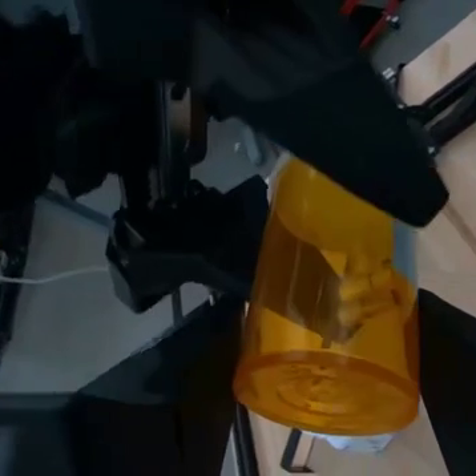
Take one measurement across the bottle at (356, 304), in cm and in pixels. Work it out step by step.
Real size ≈ 3.5 cm
Endpoints: (255, 285), (417, 316)
Size in the image = √((417 − 255)² + (316 − 285)²) = 165 px
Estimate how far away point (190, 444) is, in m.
0.06
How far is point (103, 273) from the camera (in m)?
3.02
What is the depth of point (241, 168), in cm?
243.2
